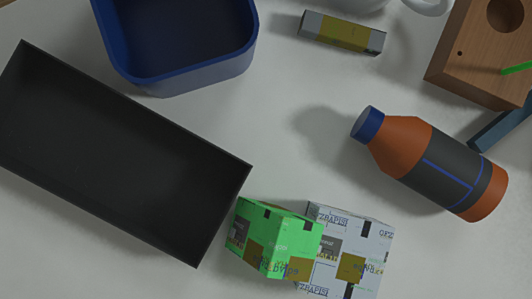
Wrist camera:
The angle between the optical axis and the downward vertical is 4 degrees.
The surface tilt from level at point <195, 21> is 0 degrees.
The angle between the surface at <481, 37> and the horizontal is 0 degrees.
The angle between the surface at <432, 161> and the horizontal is 7 degrees.
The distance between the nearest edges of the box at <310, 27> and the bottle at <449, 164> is 0.046 meters.
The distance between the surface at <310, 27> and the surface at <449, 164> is 0.154 meters.
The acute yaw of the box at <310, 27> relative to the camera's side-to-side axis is 15 degrees.
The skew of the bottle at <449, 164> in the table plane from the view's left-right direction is 30 degrees.
